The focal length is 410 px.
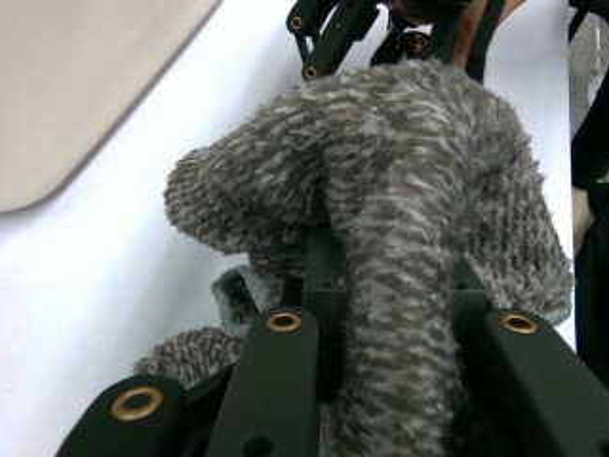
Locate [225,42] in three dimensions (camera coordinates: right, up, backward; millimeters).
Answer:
(-54, 129, -291)

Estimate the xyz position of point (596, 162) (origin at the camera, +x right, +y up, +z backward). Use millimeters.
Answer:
(364, 82, -483)

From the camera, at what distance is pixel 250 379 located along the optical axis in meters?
0.059

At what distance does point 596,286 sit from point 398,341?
322mm

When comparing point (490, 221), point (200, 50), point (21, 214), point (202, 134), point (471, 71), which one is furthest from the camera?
point (200, 50)

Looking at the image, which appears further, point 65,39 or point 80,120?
point 65,39

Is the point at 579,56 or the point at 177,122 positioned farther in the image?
the point at 579,56

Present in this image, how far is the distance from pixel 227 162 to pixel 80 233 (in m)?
0.159

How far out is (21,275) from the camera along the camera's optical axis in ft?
0.685

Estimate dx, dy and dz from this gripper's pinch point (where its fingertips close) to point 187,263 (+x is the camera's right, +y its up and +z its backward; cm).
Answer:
(-7.8, -1.1, -10.5)

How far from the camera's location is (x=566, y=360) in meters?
0.059

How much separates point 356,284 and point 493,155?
41mm

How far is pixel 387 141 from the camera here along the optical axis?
80 millimetres

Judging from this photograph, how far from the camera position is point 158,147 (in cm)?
24.8

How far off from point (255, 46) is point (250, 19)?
2.8 centimetres

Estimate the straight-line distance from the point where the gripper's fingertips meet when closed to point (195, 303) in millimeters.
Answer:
124

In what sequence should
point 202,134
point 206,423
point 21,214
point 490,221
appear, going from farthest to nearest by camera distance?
point 202,134, point 21,214, point 490,221, point 206,423

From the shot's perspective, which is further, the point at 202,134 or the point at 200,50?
the point at 200,50

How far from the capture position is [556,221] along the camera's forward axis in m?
0.244

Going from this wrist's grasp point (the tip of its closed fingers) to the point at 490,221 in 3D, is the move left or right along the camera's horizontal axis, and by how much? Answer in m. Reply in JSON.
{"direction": "right", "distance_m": 0.023}

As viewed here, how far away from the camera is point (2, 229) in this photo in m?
0.219

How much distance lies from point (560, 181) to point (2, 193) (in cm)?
32.1

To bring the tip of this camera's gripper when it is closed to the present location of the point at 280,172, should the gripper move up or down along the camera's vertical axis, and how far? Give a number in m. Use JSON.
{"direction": "up", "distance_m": 0.020}

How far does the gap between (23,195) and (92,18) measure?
0.423 ft

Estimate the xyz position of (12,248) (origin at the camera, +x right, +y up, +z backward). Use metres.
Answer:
(-0.143, -0.010, -0.215)

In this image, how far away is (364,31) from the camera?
19.3 cm

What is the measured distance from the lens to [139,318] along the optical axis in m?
0.203
